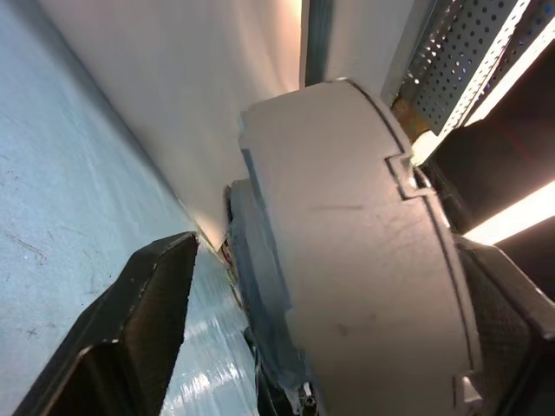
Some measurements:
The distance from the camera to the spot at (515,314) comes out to 0.060 m.
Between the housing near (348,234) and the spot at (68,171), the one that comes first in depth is the housing near (348,234).
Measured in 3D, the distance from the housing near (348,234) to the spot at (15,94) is 0.306 m.
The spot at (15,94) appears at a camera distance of 0.260 m.
